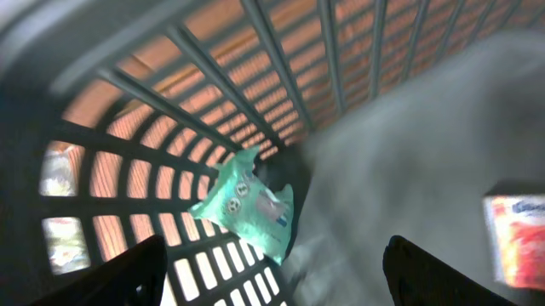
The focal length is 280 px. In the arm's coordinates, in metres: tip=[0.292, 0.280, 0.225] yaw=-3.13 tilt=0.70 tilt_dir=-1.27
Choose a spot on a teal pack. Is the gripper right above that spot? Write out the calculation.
Teal pack: pixel (252, 211)
Spot straight below the gripper: (317, 225)
Error right in the picture ≈ -0.051 m
Error up in the picture ≈ 0.014 m
Picture right, in the arm's axes = (cos(yaw), sin(yaw)) = (cos(-3.13), sin(-3.13)) = (-1.000, -0.012)
Picture up, in the arm's axes = (-sin(yaw), cos(yaw)) = (0.012, -1.000)
Move = error right * picture right + error up * picture up = -0.051 * (-1.000, -0.012) + 0.014 * (0.012, -1.000) = (0.051, -0.013) m
Goal = tip + move = (0.292, 0.280) + (0.051, -0.013) = (0.343, 0.267) m
Length of the move = sqrt(0.051^2 + (-0.013)^2) = 0.053 m
Lined up (within 0.02 m)? 0.053 >= 0.02, so no
